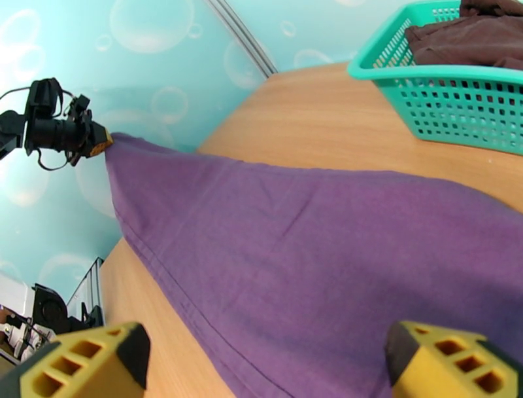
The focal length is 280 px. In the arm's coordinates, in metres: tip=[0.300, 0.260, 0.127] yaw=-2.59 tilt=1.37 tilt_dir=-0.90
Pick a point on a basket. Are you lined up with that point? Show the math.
Basket: pixel (451, 104)
Spot straight below the gripper: (351, 381)
Offset right in the picture ≈ 0.153 m
Offset up in the picture ≈ 0.155 m
Picture right, in the arm's axes = (cos(yaw), sin(yaw)) = (cos(-2.59), sin(-2.59)) = (-0.852, -0.524)
Picture up, in the arm's axes = (-sin(yaw), cos(yaw)) = (0.524, -0.852)
Move = offset right * picture right + offset up * picture up = 0.153 * (-0.852, -0.524) + 0.155 * (0.524, -0.852) = (-0.049, -0.212) m
New position = tip + move = (0.300, 0.260) + (-0.049, -0.212) = (0.251, 0.048) m
Length of the move = sqrt((-0.049)^2 + (-0.212)^2) = 0.218 m
Lined up (within 0.02 m)? 0.218 >= 0.02, so no
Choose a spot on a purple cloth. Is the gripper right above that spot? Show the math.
Purple cloth: pixel (289, 268)
Spot straight below the gripper: (351, 381)
Offset right in the picture ≈ -0.041 m
Offset up in the picture ≈ 0.115 m
Picture right, in the arm's axes = (cos(yaw), sin(yaw)) = (cos(-2.59), sin(-2.59)) = (-0.852, -0.524)
Picture up, in the arm's axes = (-sin(yaw), cos(yaw)) = (0.524, -0.852)
Move = offset right * picture right + offset up * picture up = -0.041 * (-0.852, -0.524) + 0.115 * (0.524, -0.852) = (0.095, -0.076) m
New position = tip + move = (0.300, 0.260) + (0.095, -0.076) = (0.395, 0.184) m
Length of the move = sqrt(0.095^2 + (-0.076)^2) = 0.122 m
Lined up (within 0.02 m)? 0.122 >= 0.02, so no
